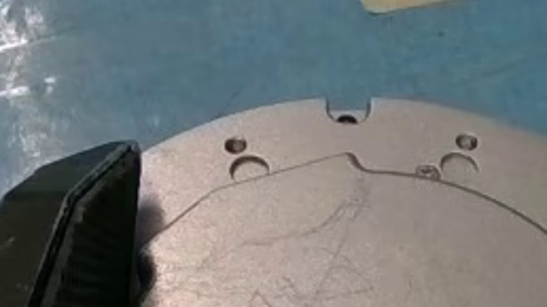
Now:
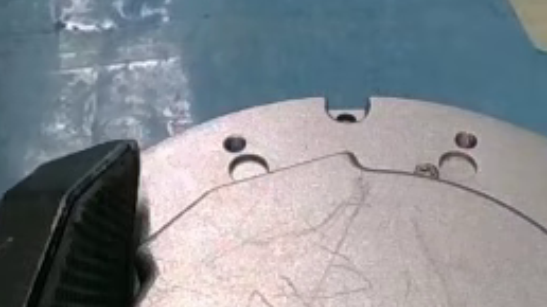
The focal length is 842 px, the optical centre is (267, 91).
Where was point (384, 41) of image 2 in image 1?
[215, 31]
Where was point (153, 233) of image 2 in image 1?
moved
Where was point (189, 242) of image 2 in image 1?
moved
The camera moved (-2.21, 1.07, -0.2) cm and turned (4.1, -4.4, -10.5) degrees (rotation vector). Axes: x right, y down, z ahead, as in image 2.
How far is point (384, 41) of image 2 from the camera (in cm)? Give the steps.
In image 1: (215, 31)
Lens distortion: small
Corrected for the turn = (215, 31) rotated by (-4.1, 4.4, 10.5) degrees = (286, 89)
Shift in x = 286 - 384 = -98 px
Pixels from centre = 286 - 267 = 19 px
Depth = (focal length * move right - pixels from centre * move ahead) / shift = (842 * (-2.21) - 19 * (-0.2)) / (-98) = (-1860.82 - (-3.8)) / (-98) = -1857.02 / (-98) = 18.9 cm
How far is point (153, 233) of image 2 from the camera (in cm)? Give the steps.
In image 1: it moved, so can't triangulate
Estimated depth ≈ 9.9 cm
